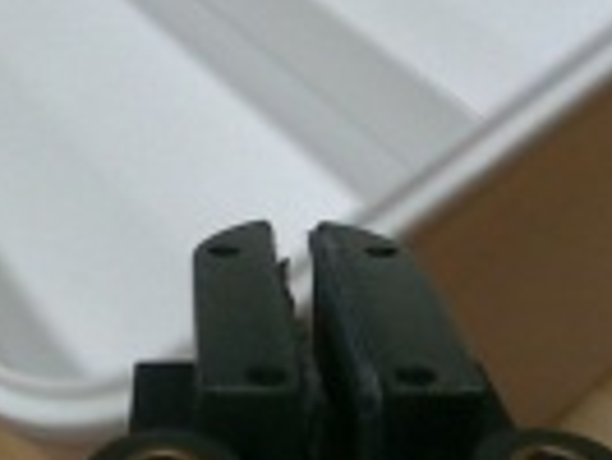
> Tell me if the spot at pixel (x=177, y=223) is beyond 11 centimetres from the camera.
yes
